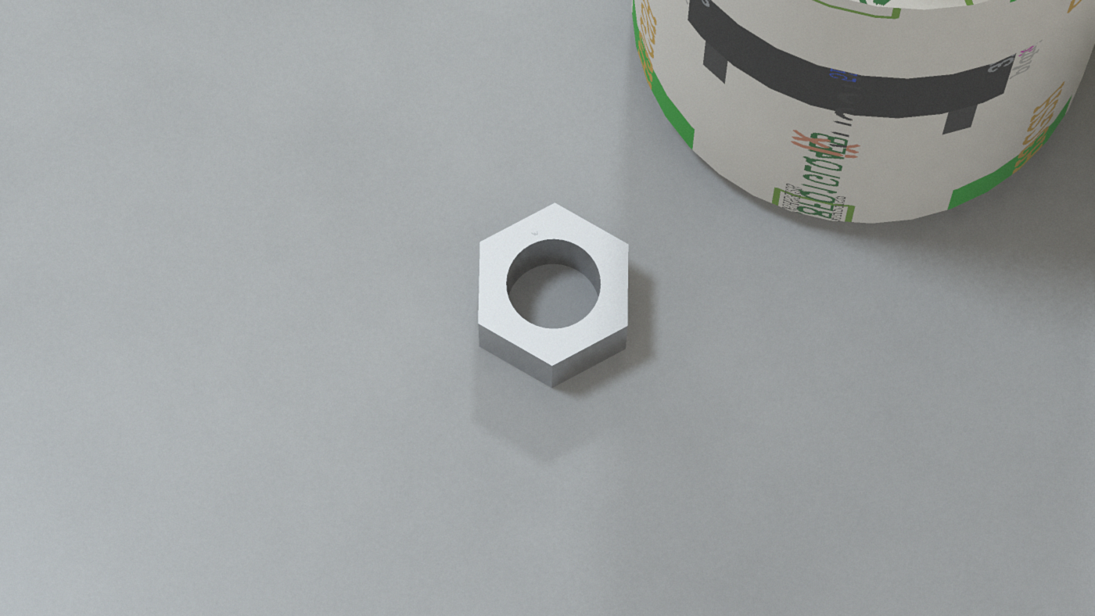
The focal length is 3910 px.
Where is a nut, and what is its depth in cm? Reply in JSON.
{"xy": [561, 247], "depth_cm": 68.0}
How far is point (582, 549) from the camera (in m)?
0.67
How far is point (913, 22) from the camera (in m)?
0.60
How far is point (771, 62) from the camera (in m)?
0.63
